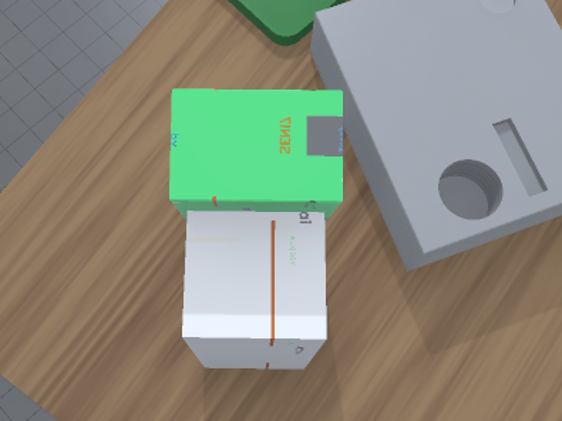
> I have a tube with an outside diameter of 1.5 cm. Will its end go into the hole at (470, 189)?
yes
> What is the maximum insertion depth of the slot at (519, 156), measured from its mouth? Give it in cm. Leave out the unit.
0.5
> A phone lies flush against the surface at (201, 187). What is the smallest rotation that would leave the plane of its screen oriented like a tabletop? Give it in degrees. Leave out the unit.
10
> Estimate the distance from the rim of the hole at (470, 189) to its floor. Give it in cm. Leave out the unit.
2.3
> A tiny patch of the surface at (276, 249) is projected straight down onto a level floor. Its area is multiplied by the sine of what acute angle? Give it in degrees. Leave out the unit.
90
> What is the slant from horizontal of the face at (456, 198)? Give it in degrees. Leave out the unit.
0
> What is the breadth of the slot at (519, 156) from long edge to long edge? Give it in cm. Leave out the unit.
1.1
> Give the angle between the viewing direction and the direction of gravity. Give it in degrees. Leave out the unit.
19
